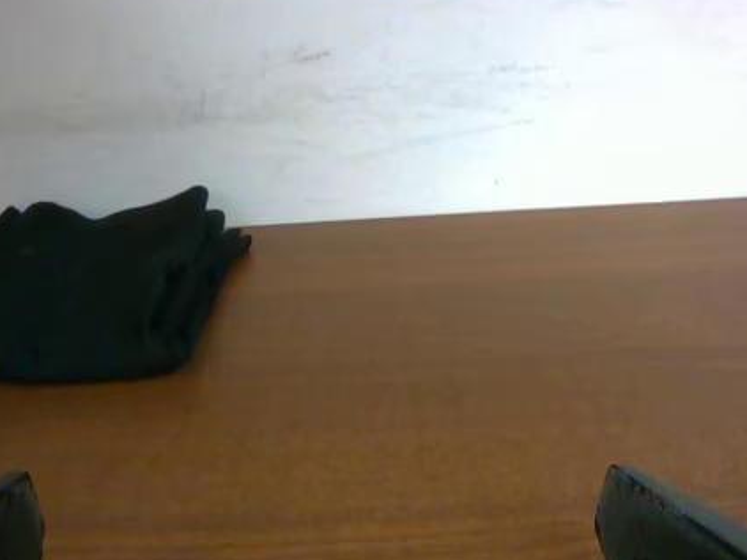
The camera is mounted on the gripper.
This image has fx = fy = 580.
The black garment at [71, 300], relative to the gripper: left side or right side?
left
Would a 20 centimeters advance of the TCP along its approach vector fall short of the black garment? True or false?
True
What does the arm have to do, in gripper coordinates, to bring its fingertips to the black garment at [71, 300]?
20.4 centimeters left, 13.4 centimeters down, 34.0 centimeters forward
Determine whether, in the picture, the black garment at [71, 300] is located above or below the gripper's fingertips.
Above
